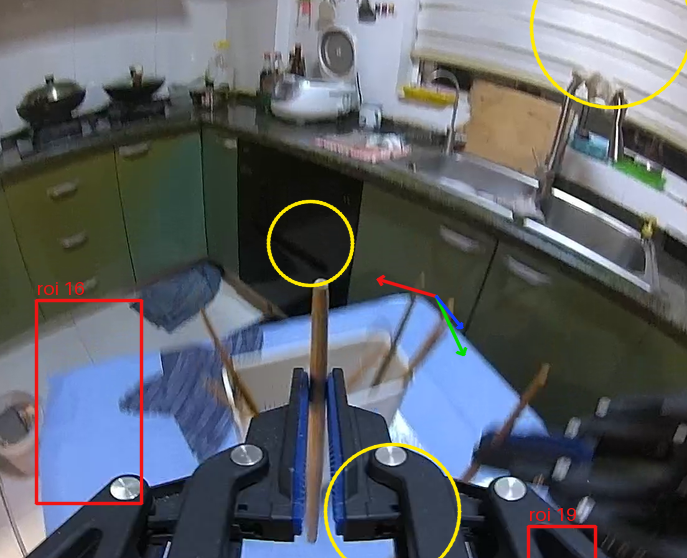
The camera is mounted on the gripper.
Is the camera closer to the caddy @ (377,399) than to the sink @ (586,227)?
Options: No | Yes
Yes
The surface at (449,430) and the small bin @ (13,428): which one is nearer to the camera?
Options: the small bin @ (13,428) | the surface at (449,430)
the surface at (449,430)
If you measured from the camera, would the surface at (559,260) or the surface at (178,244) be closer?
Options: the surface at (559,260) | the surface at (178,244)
the surface at (559,260)
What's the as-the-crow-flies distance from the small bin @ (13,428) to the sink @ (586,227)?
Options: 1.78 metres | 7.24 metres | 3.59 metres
1.78 metres
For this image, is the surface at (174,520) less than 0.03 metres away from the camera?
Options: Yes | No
No
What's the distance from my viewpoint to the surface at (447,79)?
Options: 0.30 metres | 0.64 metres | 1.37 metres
1.37 metres
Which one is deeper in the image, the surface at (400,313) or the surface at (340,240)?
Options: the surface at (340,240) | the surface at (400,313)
the surface at (340,240)
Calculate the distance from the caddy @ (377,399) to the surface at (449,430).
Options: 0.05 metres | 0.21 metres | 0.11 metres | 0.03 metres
0.21 metres
